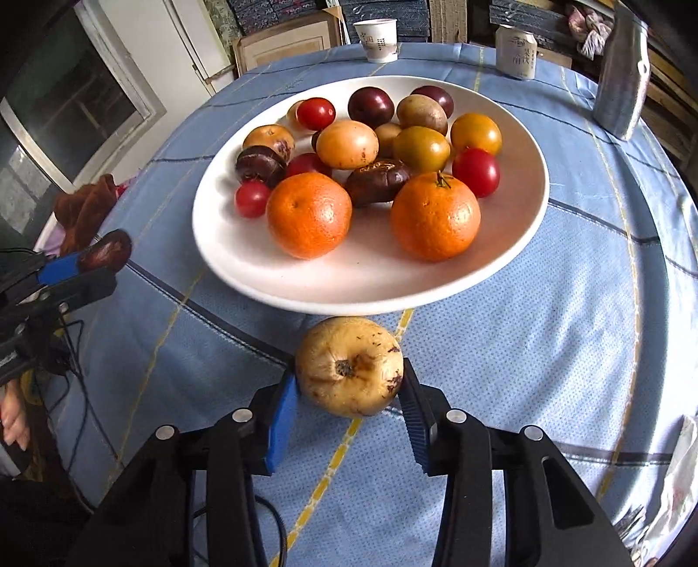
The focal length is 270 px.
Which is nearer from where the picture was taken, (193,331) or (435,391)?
(435,391)

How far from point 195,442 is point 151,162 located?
0.496 meters

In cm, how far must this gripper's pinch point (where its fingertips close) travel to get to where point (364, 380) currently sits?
3.3

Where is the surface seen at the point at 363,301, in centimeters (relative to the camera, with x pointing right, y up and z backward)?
(0.5, -0.2, -11.2)

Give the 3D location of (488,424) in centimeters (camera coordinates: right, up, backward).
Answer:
(6.6, -6.2, -10.7)

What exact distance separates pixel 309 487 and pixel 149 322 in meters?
0.184

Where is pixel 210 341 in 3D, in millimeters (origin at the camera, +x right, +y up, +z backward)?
(-94, -29, -160)

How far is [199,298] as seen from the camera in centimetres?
17.8

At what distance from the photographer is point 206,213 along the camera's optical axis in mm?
168

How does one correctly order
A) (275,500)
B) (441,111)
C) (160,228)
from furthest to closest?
1. (160,228)
2. (441,111)
3. (275,500)

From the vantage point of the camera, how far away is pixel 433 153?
14.0cm

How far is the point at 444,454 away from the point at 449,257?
0.088 metres

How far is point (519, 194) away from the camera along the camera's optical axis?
0.128 meters

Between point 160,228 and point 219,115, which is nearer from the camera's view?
point 160,228

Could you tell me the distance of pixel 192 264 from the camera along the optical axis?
0.196m

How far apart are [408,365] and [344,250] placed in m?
0.077

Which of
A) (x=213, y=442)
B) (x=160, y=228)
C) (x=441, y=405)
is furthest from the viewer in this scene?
(x=160, y=228)

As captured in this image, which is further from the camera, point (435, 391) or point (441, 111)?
point (441, 111)

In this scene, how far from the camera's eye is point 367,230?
0.158 m

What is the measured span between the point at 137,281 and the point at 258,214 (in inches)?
6.41

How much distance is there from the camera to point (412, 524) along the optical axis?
0.093 metres

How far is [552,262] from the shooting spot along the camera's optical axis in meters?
0.132

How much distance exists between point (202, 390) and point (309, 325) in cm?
8.4

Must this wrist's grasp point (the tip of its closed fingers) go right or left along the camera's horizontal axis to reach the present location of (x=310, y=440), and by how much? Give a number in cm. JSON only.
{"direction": "left", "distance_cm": 2.2}

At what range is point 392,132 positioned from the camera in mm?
161

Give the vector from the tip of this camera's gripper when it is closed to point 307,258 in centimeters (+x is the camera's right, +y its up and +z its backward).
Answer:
(-2.5, 5.7, -1.3)

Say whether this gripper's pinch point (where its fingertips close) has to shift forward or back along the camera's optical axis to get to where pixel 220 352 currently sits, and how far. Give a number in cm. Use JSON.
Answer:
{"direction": "forward", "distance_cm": 2.5}
